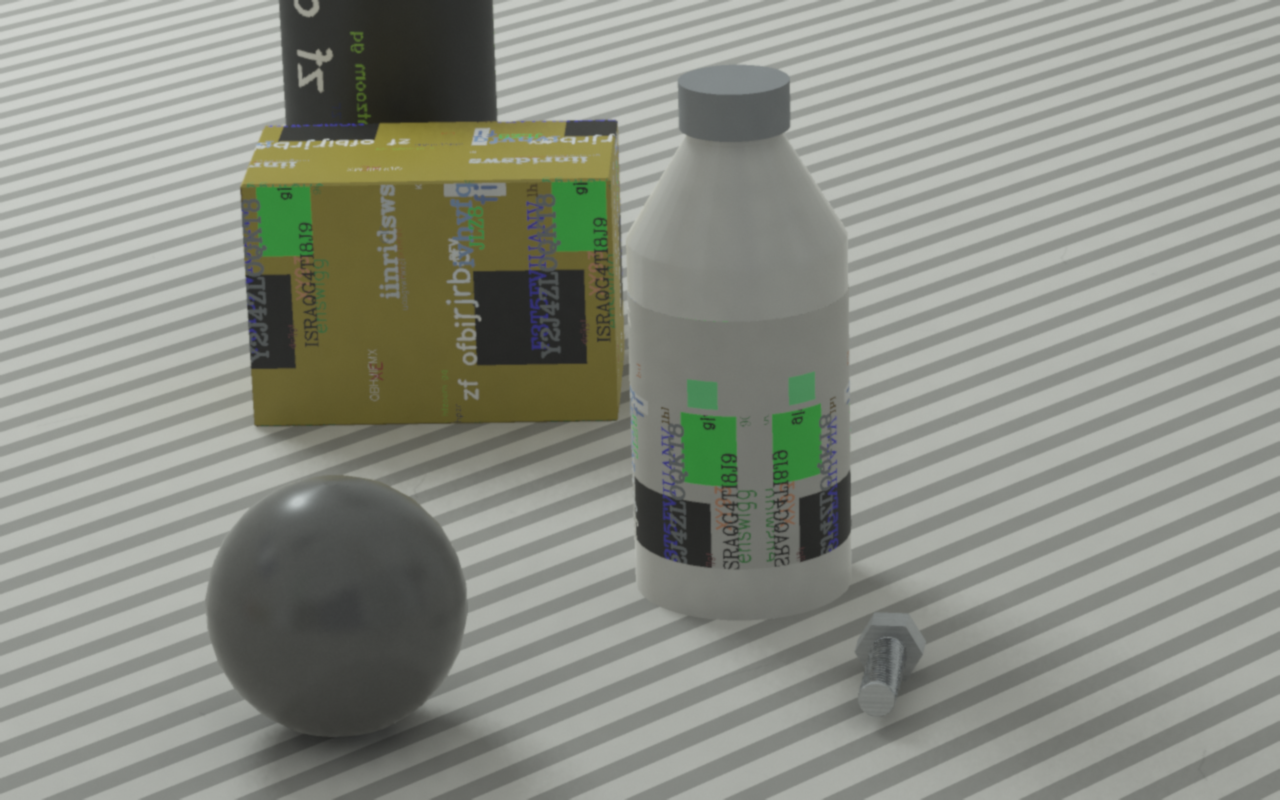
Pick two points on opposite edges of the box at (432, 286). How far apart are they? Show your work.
True span ~ 9.7 cm
Endpoints: (429, 123), (435, 423)
Span in pixels = sqrt((435 - 429)**2 + (423 - 123)**2) = 300 px
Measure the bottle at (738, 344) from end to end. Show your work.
True span ~ 15.0 cm
Endpoints: (733, 65), (744, 619)
Span in pixels = sqrt((744 - 733)**2 + (619 - 65)**2) = 554 px
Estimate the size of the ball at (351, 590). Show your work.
True span ~ 6.6 cm
Endpoints: (244, 698), (428, 513)
Span in pixels = sqrt((428 - 244)**2 + (698 - 513)**2) = 261 px
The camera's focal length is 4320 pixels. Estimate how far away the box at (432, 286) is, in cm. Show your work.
Depth = focal length * true span / span in pixels = 4320 * 9.7 / 300 = 139.7 cm
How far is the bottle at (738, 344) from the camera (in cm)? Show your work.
Depth = focal length * true span / span in pixels = 4320 * 15.0 / 554 = 117.0 cm
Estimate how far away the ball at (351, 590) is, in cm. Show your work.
Depth = focal length * true span / span in pixels = 4320 * 6.6 / 261 = 109.2 cm
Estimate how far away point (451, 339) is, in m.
1.315
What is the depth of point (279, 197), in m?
1.302
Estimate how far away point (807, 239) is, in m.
1.146
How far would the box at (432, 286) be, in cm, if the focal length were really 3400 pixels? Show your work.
Depth = focal length * true span / span in pixels = 3400 * 9.7 / 300 = 109.9 cm
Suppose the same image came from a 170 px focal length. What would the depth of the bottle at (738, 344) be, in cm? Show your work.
Depth = focal length * true span / span in pixels = 170 * 15.0 / 554 = 4.6 cm
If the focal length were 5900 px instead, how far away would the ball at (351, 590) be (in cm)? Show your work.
Depth = focal length * true span / span in pixels = 5900 * 6.6 / 261 = 149.2 cm
